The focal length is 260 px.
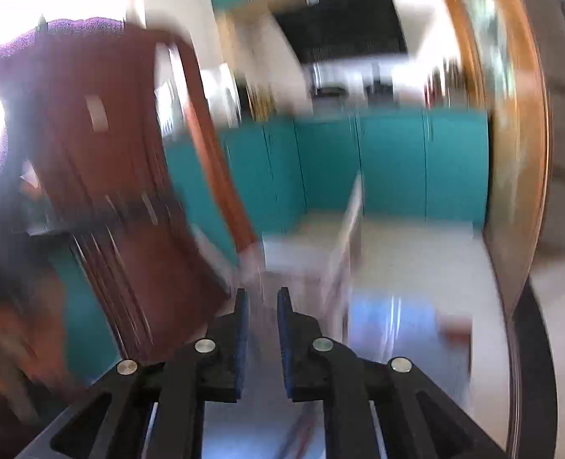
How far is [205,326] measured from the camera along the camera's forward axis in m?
0.355

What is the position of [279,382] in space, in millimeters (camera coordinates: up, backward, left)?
(-220, -322, 1)

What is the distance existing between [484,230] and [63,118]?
6.201ft

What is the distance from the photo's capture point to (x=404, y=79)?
1533 millimetres

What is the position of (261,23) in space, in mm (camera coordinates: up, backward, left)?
(1865, -1766, 147)

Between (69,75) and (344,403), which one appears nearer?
(344,403)

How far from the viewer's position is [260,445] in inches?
8.99

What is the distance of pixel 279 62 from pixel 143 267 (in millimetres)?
2209

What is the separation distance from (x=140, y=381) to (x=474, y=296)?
1.266m

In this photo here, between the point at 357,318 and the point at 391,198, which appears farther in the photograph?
the point at 391,198

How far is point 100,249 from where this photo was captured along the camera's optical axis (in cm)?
24.3

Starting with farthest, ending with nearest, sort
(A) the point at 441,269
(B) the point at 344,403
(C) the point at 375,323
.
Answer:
(A) the point at 441,269
(C) the point at 375,323
(B) the point at 344,403

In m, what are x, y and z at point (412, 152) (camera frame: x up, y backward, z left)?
(0.455, -1.350, -0.786)

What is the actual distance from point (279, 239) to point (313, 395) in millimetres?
1506

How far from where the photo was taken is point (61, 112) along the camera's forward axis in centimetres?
19.4

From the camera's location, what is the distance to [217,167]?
40.5cm

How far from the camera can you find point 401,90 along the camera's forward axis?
158.5 cm

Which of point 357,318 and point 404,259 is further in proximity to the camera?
point 404,259

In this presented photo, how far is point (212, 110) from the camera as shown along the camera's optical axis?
1.110m

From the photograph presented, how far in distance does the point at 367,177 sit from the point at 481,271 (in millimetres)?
909

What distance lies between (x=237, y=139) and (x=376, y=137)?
84.0cm

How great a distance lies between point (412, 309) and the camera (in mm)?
376

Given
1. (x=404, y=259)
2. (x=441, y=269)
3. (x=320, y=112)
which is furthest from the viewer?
(x=320, y=112)
